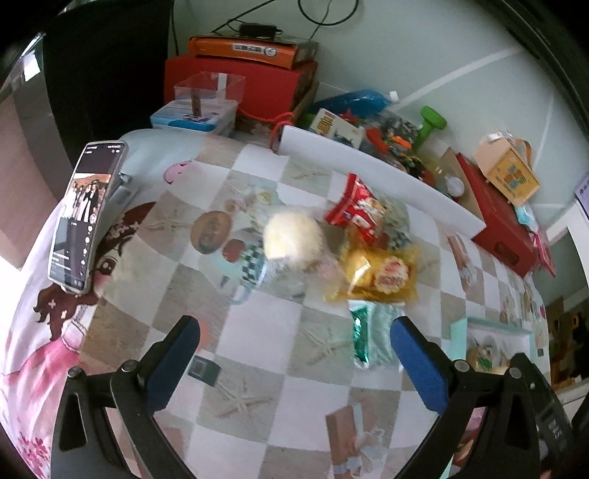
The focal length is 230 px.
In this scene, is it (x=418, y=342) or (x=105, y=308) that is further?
(x=105, y=308)

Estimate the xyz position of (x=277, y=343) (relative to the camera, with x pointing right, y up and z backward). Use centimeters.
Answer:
(-1.4, -7.7, -18.3)

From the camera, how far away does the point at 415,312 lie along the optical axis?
0.761 feet

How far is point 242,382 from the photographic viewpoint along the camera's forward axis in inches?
6.32

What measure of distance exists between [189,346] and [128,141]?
1.176 feet

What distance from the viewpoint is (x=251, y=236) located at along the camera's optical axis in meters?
0.228

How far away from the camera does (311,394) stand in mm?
167

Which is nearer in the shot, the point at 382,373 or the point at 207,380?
the point at 207,380

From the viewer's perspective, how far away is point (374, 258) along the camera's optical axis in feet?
0.640

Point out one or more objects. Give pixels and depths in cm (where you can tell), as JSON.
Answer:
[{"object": "green-and-white packet", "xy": [371, 333], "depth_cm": 18.0}, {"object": "yellow packet", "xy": [379, 274], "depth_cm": 19.3}, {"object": "white board", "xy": [376, 177], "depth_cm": 31.4}, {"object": "phone", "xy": [86, 216]}, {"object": "red packet", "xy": [359, 210], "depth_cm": 21.2}, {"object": "round white bun", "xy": [292, 237], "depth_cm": 19.1}]

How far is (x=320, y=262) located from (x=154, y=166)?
248 millimetres

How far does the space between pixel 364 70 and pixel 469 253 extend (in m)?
0.478

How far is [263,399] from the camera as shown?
0.157 metres

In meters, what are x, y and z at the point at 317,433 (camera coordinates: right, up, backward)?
(0.020, -0.155, -0.150)

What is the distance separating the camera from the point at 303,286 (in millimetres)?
215

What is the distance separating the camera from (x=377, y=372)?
0.619 ft

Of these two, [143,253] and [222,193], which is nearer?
[143,253]

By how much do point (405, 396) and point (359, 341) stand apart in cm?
8.9
